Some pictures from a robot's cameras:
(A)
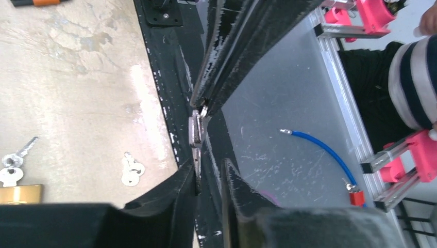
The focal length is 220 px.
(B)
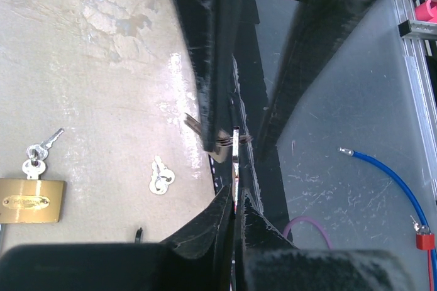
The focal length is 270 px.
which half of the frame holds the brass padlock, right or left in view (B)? left
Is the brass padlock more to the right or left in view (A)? left
